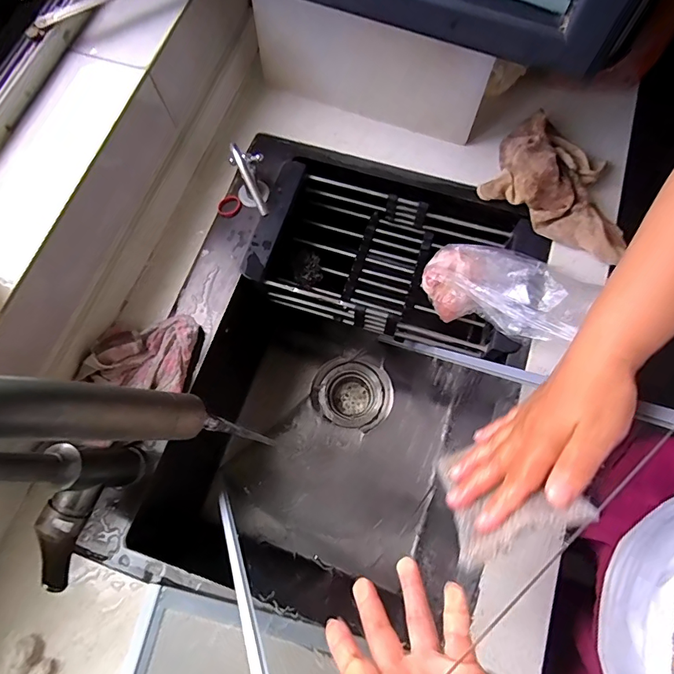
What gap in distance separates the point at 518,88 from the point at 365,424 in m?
0.547

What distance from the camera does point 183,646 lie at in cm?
43.7

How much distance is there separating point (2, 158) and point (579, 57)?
2.008 feet

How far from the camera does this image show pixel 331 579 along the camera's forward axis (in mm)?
598

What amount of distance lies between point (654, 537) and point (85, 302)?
2.047 feet

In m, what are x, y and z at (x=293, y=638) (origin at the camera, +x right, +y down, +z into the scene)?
(-0.044, 0.305, 0.440)

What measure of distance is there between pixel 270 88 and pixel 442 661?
0.717 m

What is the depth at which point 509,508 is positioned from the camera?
1.004 ft

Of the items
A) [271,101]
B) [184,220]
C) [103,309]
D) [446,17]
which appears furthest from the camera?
[271,101]

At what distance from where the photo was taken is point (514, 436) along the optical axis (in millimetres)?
333

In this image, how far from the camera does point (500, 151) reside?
608 millimetres

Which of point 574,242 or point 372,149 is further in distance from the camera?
point 372,149

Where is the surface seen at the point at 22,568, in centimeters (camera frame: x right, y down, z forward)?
(-33.5, 24.7, 46.4)

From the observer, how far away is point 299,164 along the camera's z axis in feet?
2.062

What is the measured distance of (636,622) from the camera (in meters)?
0.336

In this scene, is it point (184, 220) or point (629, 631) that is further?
point (184, 220)

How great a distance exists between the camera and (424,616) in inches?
12.01

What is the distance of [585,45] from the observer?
0.404m

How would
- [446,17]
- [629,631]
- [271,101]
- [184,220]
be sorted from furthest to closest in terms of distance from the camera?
[271,101], [184,220], [446,17], [629,631]

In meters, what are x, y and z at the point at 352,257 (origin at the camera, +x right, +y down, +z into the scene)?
(0.023, -0.121, 0.665)

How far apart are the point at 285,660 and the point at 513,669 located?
0.225 metres

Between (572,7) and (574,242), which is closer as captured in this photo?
(572,7)

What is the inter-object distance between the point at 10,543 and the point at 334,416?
43.9 centimetres
